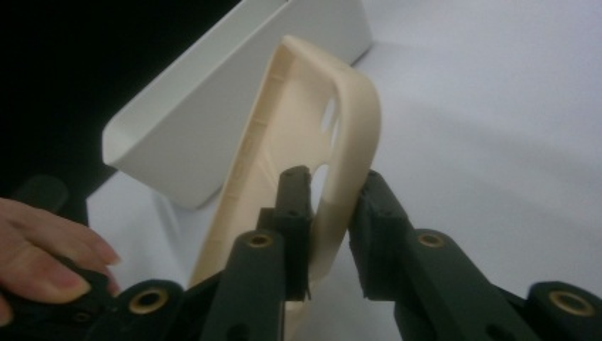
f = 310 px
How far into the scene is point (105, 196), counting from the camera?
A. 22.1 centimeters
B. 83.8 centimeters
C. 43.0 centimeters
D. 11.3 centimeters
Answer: C
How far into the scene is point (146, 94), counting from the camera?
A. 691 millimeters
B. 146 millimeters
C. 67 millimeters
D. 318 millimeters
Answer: D
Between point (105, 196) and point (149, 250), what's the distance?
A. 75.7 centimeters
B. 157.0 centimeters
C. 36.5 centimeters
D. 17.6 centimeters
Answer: D
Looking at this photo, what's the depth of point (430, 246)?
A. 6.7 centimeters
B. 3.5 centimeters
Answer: A
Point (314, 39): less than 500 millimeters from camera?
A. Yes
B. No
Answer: A
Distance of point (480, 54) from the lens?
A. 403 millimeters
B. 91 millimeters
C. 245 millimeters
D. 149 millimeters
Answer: C
